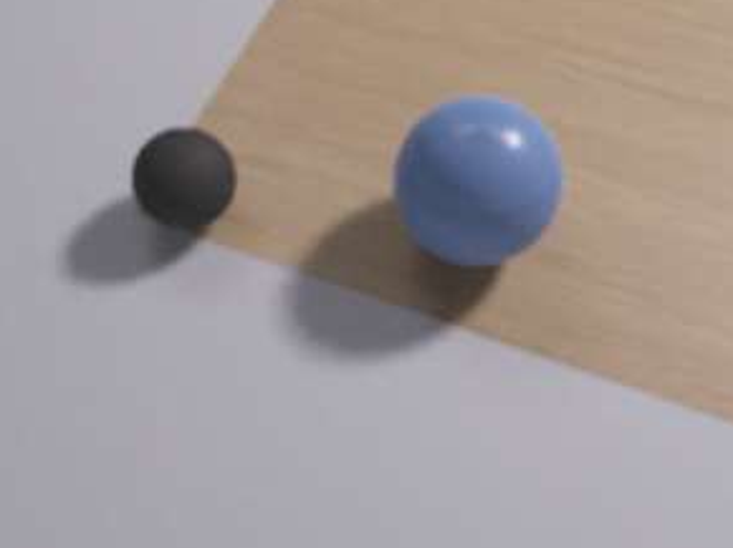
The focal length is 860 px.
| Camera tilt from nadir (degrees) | 30 |
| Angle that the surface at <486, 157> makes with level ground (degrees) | 21 |
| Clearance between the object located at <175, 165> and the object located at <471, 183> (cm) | 7 |
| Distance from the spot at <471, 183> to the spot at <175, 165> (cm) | 12 |
